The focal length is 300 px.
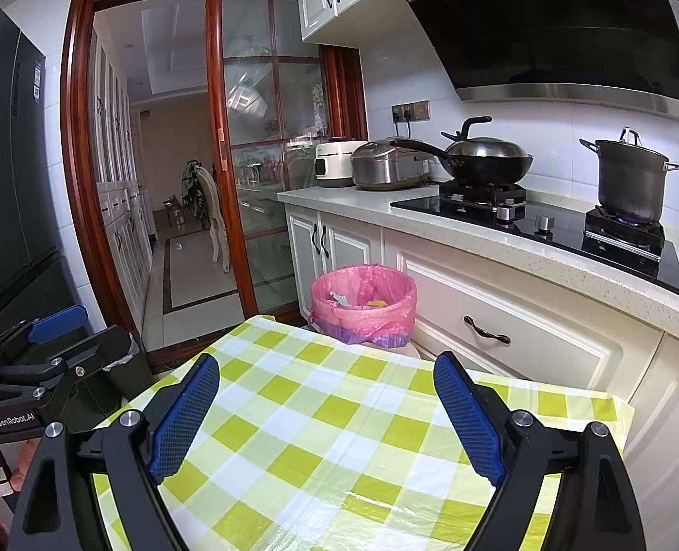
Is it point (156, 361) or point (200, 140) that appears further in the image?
point (200, 140)

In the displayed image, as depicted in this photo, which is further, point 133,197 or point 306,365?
point 133,197

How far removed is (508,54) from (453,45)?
0.21 metres

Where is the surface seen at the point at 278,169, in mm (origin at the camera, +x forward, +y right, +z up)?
(1553, -331, 583)

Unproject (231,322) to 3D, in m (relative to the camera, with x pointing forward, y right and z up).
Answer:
(1.869, -0.706, -0.307)

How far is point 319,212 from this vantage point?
112.7cm

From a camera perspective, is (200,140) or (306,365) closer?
(306,365)

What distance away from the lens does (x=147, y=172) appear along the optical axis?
434.2 centimetres

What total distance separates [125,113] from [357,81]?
8.889 ft

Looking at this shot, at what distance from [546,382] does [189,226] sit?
542.3 centimetres

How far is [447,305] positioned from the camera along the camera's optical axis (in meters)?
0.69

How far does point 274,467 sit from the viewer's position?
333 mm

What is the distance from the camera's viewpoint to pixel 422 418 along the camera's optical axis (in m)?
0.40

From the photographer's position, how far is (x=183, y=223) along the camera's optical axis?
4937 mm

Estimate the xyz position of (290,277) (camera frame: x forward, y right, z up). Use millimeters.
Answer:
(1789, -294, -10)

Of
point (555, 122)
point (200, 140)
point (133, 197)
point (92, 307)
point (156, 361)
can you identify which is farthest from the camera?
point (200, 140)

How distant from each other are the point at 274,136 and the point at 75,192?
107.2 cm

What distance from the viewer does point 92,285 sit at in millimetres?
1080

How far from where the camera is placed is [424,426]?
381 millimetres

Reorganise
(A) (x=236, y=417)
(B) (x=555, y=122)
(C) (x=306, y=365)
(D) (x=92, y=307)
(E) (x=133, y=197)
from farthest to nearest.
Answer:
1. (E) (x=133, y=197)
2. (D) (x=92, y=307)
3. (B) (x=555, y=122)
4. (C) (x=306, y=365)
5. (A) (x=236, y=417)

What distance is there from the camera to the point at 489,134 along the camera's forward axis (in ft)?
3.19

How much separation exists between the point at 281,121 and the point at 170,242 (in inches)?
138.87

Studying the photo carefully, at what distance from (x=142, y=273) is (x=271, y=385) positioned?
252.2cm
